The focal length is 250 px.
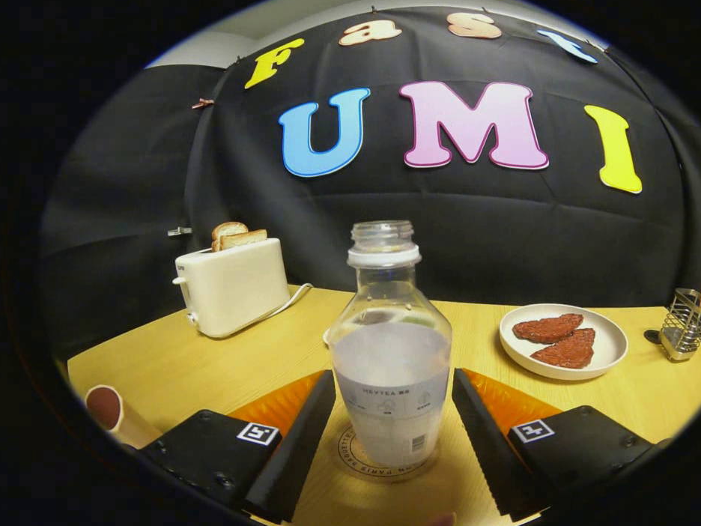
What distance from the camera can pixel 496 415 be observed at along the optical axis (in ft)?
0.24

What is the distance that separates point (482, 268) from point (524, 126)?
407 millimetres

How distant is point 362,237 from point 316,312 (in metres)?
0.39

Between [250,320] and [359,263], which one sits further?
[250,320]

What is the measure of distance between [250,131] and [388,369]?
0.96 meters

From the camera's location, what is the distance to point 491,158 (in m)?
0.42

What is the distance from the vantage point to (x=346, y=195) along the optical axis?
0.60 m

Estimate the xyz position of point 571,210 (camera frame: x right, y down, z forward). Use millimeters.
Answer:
(465, -144, 358)

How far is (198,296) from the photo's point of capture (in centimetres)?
35.3

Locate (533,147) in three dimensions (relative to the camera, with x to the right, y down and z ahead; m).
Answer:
(0.379, -0.305, 0.368)

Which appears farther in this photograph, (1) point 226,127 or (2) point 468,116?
(1) point 226,127

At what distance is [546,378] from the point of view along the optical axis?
18.5cm

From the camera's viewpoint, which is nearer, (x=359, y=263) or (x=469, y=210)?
(x=359, y=263)

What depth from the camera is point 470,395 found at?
0.315ft

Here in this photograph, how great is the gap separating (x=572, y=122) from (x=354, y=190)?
1.970 feet

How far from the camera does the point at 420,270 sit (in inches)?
21.89

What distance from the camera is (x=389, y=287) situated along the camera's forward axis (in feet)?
0.34
